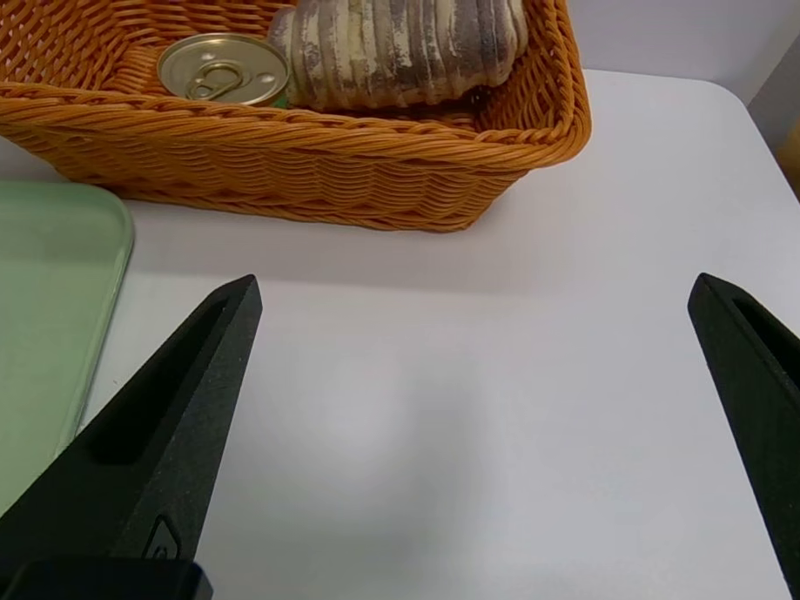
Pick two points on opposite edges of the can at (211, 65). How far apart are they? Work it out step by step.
Real size: about 6.9 cm
Opposite edges: (158, 60), (290, 74)
Apparent size = sqrt((290 - 158)^2 + (74 - 60)^2) = 133 px
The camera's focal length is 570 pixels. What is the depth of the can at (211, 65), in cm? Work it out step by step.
Depth = focal length * real size / apparent size = 570 * 6.9 / 133 = 29.6 cm
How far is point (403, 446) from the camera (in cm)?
25.3
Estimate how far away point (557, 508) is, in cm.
24.6
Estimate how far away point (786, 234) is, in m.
0.372
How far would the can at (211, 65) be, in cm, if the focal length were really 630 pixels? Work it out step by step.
Depth = focal length * real size / apparent size = 630 * 6.9 / 133 = 32.7 cm
